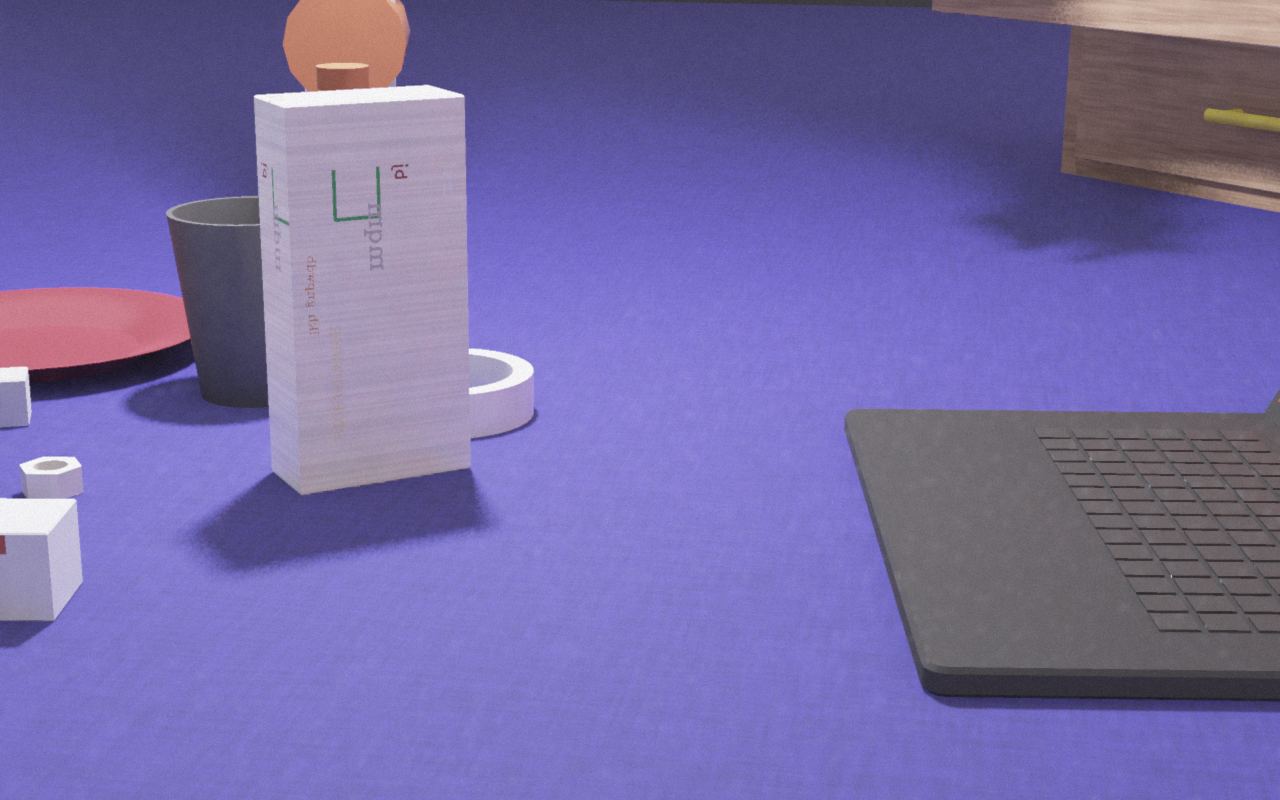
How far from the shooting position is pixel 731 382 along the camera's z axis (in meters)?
1.113

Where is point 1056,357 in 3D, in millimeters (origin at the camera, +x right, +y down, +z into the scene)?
(255, -26, 1173)

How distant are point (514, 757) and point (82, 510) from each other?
12.94 inches

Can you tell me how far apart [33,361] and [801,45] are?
2.013 meters

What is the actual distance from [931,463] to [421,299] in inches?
10.19

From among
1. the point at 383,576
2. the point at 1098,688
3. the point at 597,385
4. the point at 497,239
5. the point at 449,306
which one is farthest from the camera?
the point at 497,239

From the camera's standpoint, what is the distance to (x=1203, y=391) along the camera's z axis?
3.616 ft

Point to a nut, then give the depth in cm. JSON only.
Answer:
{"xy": [51, 478], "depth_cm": 90.0}

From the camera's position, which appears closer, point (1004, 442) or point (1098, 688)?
point (1098, 688)

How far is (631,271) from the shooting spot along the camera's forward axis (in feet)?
4.587

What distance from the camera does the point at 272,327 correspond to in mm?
918

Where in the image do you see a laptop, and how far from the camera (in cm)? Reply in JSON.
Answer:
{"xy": [1080, 549], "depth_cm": 81.9}

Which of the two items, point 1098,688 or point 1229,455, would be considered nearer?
point 1098,688

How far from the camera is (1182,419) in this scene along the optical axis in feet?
3.301

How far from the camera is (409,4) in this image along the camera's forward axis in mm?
3659

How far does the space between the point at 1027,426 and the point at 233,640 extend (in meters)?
0.441

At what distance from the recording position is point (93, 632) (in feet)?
2.478

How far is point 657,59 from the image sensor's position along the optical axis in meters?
2.766

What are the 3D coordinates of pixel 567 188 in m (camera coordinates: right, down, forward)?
(-0.065, -0.191, 1.731)
